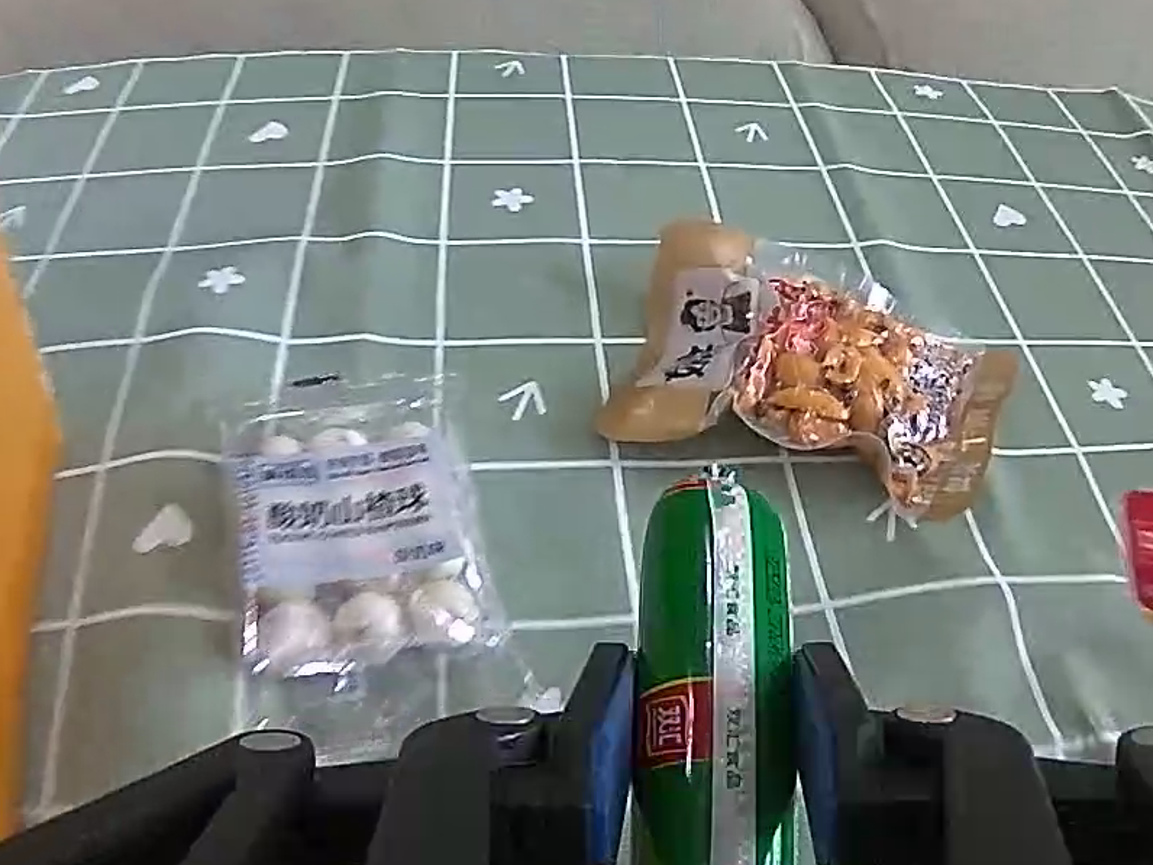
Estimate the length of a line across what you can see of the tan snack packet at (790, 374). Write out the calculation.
Physical span ≈ 10.5 cm
Endpoints: (645, 324), (992, 446)
Span in the image = √((992 − 645)² + (446 − 324)²) = 368 px
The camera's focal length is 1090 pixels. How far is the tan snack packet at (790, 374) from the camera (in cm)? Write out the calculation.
Depth = focal length × physical span ÷ span in the image = 1090 × 10.5 ÷ 368 = 31.1 cm
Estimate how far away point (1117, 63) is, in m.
0.540
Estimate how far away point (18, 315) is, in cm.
22.8
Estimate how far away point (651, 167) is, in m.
0.391
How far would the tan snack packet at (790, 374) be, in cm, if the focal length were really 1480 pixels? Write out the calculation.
Depth = focal length × physical span ÷ span in the image = 1480 × 10.5 ÷ 368 = 42.2 cm
